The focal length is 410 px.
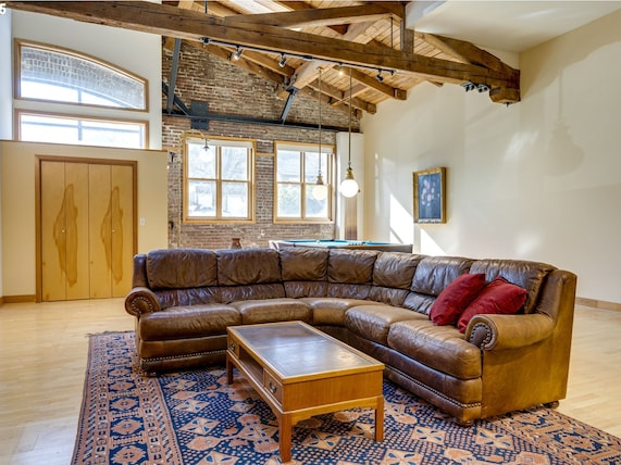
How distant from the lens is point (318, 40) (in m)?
5.23

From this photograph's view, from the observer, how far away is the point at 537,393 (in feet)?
8.39

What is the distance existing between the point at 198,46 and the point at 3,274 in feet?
19.1

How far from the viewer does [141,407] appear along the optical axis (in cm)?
255

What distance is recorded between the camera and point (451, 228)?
25.6ft

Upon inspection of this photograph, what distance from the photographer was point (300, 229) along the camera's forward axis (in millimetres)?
9849

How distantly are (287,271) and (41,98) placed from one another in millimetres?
5315

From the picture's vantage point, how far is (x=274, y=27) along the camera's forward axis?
499cm

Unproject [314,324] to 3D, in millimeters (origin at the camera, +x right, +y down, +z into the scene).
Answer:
(38, 824, 3661)

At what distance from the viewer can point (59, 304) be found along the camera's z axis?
18.9 feet

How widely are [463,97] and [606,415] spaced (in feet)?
20.3

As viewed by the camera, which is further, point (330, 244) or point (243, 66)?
point (243, 66)

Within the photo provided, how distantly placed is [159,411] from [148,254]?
171 cm

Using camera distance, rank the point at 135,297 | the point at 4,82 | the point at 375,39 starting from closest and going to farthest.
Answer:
the point at 135,297 < the point at 4,82 < the point at 375,39

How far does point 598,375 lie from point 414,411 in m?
1.68

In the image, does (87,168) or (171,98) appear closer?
(87,168)

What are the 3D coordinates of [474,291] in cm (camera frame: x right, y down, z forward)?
(116, 42, 290)

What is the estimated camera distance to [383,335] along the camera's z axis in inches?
118

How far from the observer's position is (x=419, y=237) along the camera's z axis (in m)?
8.61

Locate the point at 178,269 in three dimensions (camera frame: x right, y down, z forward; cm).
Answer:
(-125, 36, 386)

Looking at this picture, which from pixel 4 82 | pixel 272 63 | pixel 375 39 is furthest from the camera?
pixel 272 63

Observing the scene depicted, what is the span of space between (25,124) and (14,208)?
61.0 inches

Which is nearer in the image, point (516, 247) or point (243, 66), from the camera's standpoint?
point (516, 247)
